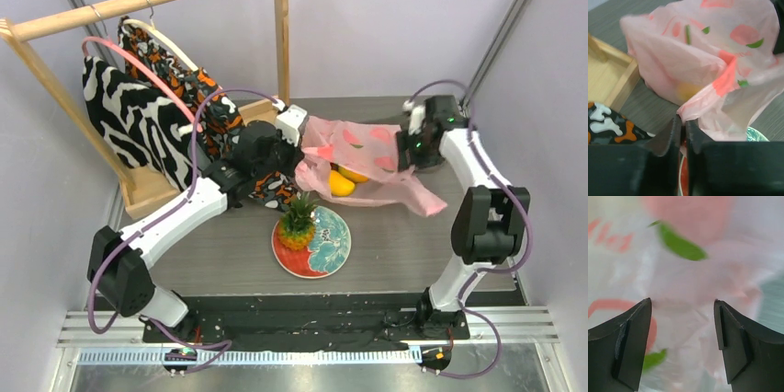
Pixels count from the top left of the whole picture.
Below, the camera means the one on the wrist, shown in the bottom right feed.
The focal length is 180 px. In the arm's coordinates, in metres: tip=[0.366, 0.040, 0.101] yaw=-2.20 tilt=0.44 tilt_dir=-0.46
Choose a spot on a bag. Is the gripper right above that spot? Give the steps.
Bag: pixel (690, 265)
Spot straight below the gripper: (690, 265)
Error right in the picture ≈ 0.000 m
Error up in the picture ≈ 0.000 m
Picture right, in the arm's axes = (cos(yaw), sin(yaw)) = (cos(-2.20), sin(-2.20)) = (-0.589, -0.808)
Picture up, in the arm's axes = (-sin(yaw), cos(yaw)) = (0.808, -0.589)
Move = error right × picture right + error up × picture up = 0.000 × (-0.589, -0.808) + 0.000 × (0.808, -0.589) = (0.000, 0.000) m
Target = tip + move = (0.366, 0.040) + (0.000, 0.000) = (0.366, 0.040) m
Distance to move = √(0.000² + 0.000²) = 0.000 m
Lined up (within 0.02 m)? 0.000 < 0.02, so yes
